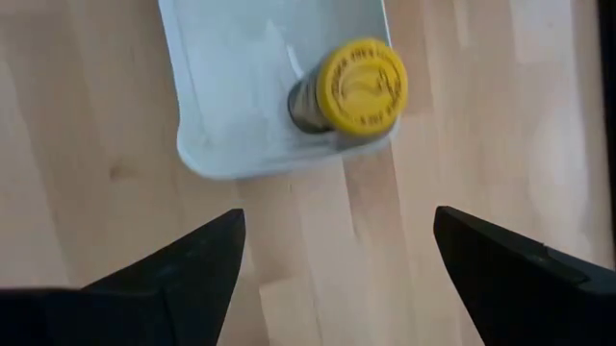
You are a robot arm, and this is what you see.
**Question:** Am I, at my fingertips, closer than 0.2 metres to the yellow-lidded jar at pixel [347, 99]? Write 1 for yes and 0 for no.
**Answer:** 1

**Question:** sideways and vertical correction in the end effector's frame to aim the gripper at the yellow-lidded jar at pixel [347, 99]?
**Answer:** 0.010 metres right, then 0.034 metres up

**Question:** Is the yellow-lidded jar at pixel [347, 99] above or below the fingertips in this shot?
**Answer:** above

